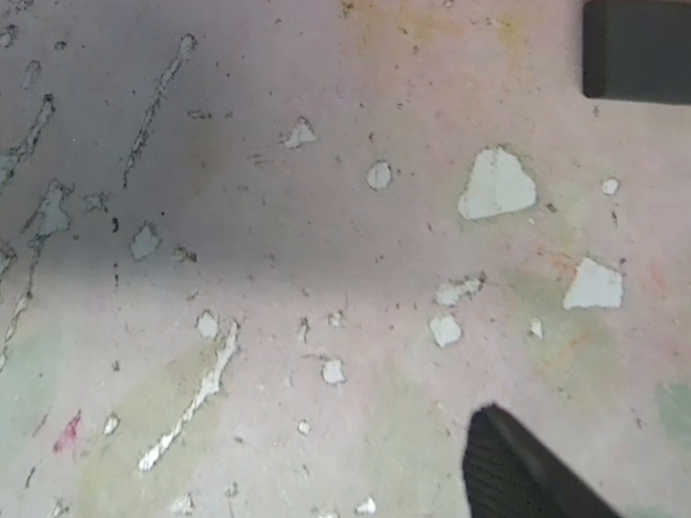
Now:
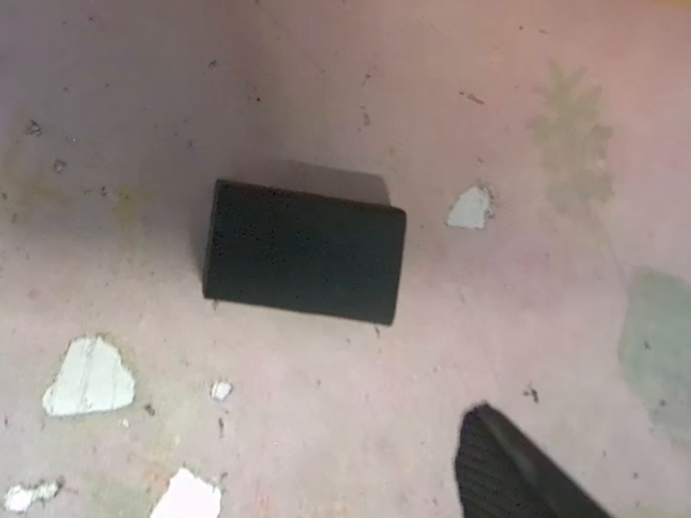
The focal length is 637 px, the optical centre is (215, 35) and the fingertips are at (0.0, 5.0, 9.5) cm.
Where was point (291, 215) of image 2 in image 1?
[669, 17]
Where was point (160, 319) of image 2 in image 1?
[550, 128]
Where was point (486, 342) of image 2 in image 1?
out of view
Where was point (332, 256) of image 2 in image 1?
out of view
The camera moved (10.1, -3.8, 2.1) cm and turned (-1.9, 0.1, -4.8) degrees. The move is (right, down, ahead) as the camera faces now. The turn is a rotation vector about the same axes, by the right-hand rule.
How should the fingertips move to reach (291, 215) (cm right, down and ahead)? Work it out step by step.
In image 1: (669, 17)
Lens distortion: small
Corrected for the turn = (669, 17) rotated by (1.9, -0.1, 4.8) degrees = (668, 34)
Parallax in x = 668 - 291 = 377 px
Pixels from centre = 668 - 215 = 453 px
Depth = (focal length × move right - pixels from centre × move ahead) / parallax = (637 × 10.1 - 453 × 2.1) / 377 = (6433.7 - 951.3) / 377 = 5482.4 / 377 = 14.5 cm
Right of the camera ≈ 1.7 cm
Down from the camera ≈ 3.8 cm
Offset = (right, down, depth) - fingertips = (1.7, 3.8, 14.5) - (0.0, 5.0, 9.5) = (1.7, -1.2, 5.0) cm
Between the fingers? no
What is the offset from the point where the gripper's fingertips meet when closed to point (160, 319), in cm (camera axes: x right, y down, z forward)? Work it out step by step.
In image 1: (550, 128)
Lens distortion: small
Corrected for the turn = (550, 128) rotated by (1.9, -0.1, 4.8) degrees = (539, 134)
Parallax in x = 539 - 160 = 379 px
Pixels from centre = 539 - 215 = 324 px
Depth = (focal length × move right - pixels from centre × move ahead) / parallax = (637 × 10.1 - 324 × 2.1) / 379 = (6433.7 - 680.4) / 379 = 5753.3 / 379 = 15.2 cm
Right of the camera ≈ -1.3 cm
Down from the camera ≈ 6.3 cm
Offset = (right, down, depth) - fingertips = (-1.3, 6.3, 15.2) - (0.0, 5.0, 9.5) = (-1.3, 1.3, 5.7) cm
Between the fingers? no
